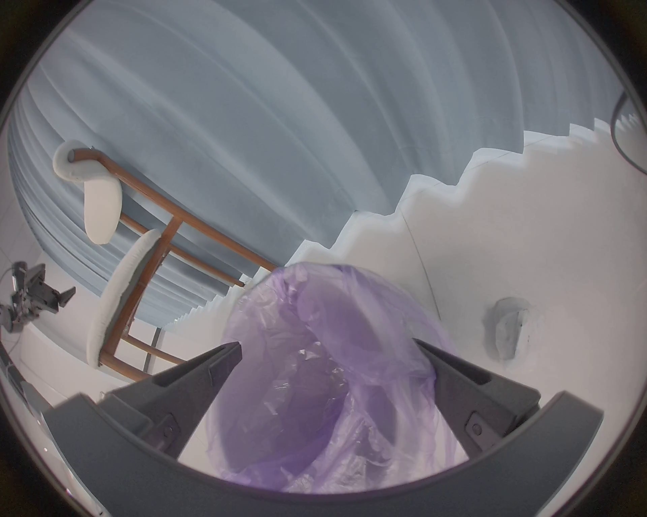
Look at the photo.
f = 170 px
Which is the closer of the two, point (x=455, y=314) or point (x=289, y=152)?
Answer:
For point (x=455, y=314) versus point (x=289, y=152), closer to the camera is point (x=455, y=314).
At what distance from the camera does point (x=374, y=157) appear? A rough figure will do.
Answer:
The camera is separated from point (x=374, y=157) by 315 millimeters.
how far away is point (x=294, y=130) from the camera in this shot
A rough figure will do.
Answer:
Point (x=294, y=130) sits 313 millimeters from the camera.
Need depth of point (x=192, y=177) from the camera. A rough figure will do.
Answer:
Point (x=192, y=177) has a depth from the camera of 344 millimeters.
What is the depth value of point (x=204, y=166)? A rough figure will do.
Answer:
The distance between the lens and point (x=204, y=166) is 349 millimeters.
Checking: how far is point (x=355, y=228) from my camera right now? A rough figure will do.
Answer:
The picture puts point (x=355, y=228) at a depth of 482 millimeters.
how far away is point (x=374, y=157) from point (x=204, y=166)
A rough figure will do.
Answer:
Point (x=374, y=157) lies at a distance from point (x=204, y=166) of about 399 millimeters.
